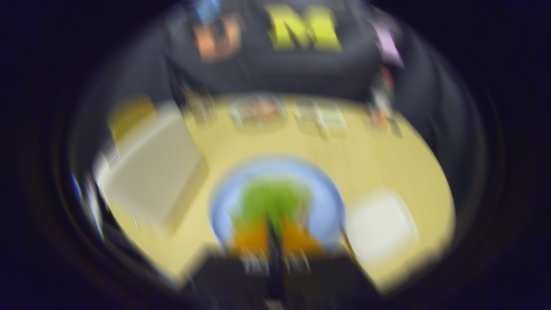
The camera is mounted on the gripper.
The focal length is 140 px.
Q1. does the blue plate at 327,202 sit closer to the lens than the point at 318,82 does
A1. Yes

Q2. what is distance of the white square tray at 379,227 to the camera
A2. 153 mm

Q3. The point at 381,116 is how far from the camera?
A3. 331 mm

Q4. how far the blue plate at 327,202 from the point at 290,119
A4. 342 mm

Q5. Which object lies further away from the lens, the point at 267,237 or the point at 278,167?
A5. The point at 278,167

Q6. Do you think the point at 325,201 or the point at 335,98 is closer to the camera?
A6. The point at 325,201

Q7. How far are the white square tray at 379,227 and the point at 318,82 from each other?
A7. 735 mm

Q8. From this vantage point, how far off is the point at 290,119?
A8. 450 mm

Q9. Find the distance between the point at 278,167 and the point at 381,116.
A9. 378 mm

